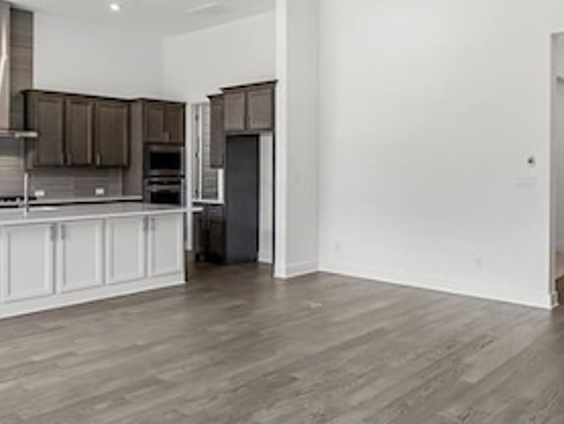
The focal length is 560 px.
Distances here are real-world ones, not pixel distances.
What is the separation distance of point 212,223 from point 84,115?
2.36 metres

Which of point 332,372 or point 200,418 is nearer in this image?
point 200,418

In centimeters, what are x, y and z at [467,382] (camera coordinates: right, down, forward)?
(113, 102, 336)

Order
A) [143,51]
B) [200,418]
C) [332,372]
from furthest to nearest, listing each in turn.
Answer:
[143,51] > [332,372] > [200,418]

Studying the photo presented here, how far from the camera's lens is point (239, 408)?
3.08 m

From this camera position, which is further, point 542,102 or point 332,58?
point 332,58

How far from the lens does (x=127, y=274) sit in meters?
5.79

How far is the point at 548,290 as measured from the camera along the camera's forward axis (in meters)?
4.95

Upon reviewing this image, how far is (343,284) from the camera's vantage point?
6.09m

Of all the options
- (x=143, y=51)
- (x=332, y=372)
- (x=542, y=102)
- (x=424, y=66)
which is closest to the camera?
(x=332, y=372)

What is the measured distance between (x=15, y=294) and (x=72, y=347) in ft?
4.00

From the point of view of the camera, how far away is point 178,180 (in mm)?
8723

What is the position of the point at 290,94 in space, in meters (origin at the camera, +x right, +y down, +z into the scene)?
(0.12, -1.39, 6.46)

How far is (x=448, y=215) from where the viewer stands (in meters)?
5.66

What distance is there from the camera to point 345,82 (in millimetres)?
6506

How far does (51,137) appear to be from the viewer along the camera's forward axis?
767cm

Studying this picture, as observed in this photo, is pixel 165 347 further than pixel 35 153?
No

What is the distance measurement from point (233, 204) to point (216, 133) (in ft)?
3.28

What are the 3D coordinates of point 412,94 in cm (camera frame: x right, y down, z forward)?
(144, -128, 587)

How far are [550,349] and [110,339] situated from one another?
3.20 meters

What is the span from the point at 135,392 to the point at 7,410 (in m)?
0.64

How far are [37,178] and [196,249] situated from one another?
2399 mm

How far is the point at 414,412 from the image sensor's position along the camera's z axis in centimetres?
298
